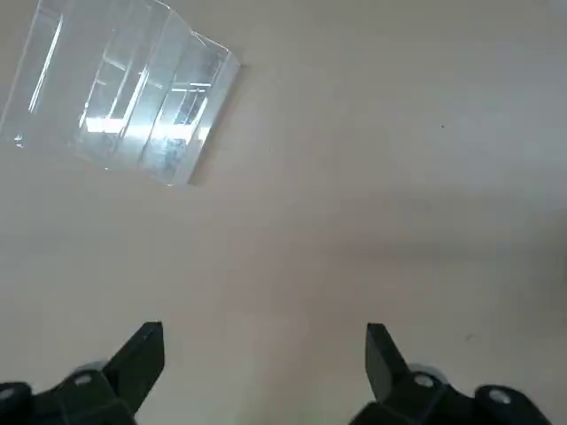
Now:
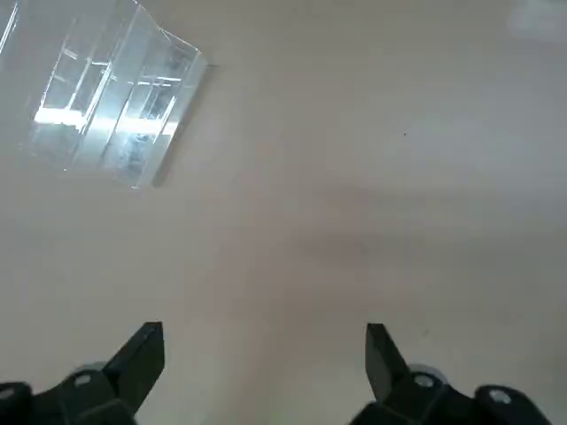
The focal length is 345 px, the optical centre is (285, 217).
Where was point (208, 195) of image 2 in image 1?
[240, 194]
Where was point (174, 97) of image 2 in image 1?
[205, 99]
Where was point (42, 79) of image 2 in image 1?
[87, 86]
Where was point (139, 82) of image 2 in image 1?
[173, 89]
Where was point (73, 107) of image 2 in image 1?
[113, 114]
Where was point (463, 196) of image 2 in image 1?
[509, 192]
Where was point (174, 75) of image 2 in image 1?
[206, 80]
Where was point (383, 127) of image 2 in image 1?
[418, 120]
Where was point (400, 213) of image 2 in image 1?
[439, 211]
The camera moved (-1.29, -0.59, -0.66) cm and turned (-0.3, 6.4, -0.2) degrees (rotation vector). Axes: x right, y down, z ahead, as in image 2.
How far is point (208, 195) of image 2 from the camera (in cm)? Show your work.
In image 1: (240, 194)
Lens distortion: small
Corrected for the turn = (240, 194) rotated by (0.3, -6.4, 0.2) degrees = (200, 191)
Disparity in x = 200 - 208 = -8 px, too small to triangulate
Depth by eye ≈ 61.8 cm
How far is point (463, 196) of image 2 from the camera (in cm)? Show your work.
In image 1: (509, 192)
Lens distortion: small
Corrected for the turn = (509, 192) rotated by (0.3, -6.4, 0.2) degrees = (458, 192)
Disparity in x = 458 - 463 = -5 px, too small to triangulate
Depth by eye ≈ 64.4 cm
